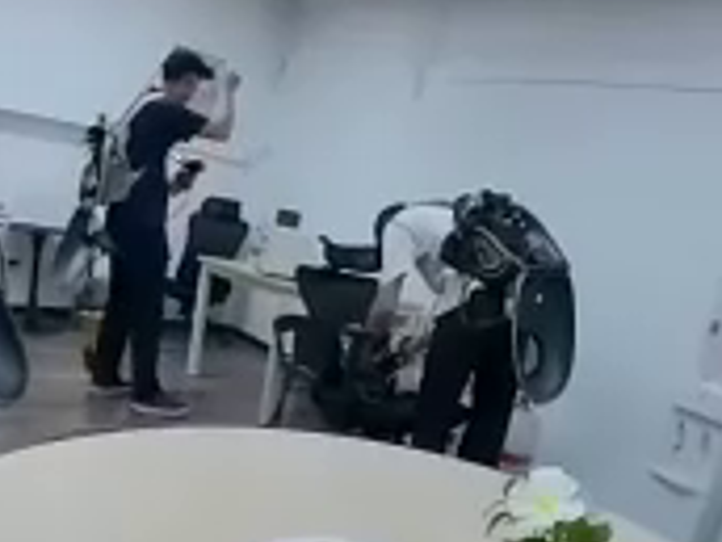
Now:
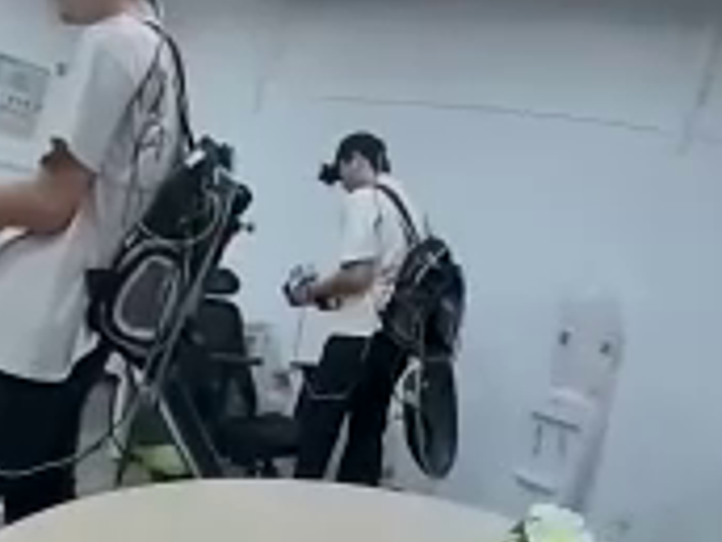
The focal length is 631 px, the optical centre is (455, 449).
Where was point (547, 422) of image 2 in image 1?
[691, 417]
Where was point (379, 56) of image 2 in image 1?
[540, 37]
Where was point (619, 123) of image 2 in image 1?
out of view
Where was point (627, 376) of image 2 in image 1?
out of view
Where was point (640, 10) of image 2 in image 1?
out of view
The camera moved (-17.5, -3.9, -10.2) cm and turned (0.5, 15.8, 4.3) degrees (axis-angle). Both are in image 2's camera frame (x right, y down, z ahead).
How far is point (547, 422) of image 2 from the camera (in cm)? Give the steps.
Same point in image 1: (691, 417)
Lens distortion: too large to triangulate
Depth by eye ≈ 292.5 cm
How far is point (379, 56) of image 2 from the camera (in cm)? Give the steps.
Same point in image 1: (540, 37)
Lens distortion: too large to triangulate
Depth by eye ≈ 335.1 cm
